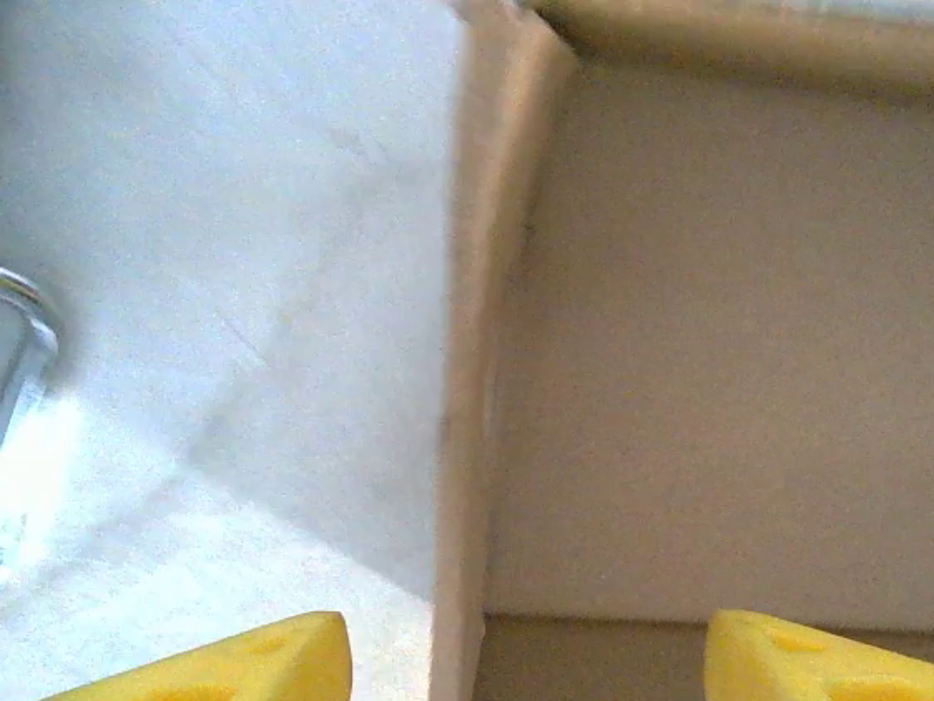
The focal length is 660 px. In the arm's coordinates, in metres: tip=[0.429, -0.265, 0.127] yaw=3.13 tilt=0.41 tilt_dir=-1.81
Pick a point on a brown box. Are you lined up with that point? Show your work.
Brown box: at (755, 374)
Where the gripper would land: (493, 500)
Offset right in the picture ≈ 0.079 m
Offset up in the picture ≈ 0.036 m
Picture right, in the arm's axes = (cos(yaw), sin(yaw)) = (cos(3.13), sin(3.13)) = (-1.000, 0.012)
Picture up, in the arm's axes = (-sin(yaw), cos(yaw)) = (-0.012, -1.000)
Move = offset right · picture right + offset up · picture up = 0.079 · (-1.000, 0.012) + 0.036 · (-0.012, -1.000) = (-0.079, -0.035) m
Goal = tip + move = (0.429, -0.265) + (-0.079, -0.035) = (0.350, -0.300) m
Length of the move = √((-0.079)² + (-0.035)²) = 0.086 m
Lined up (within 0.02 m)? 0.086 ≥ 0.02, so no
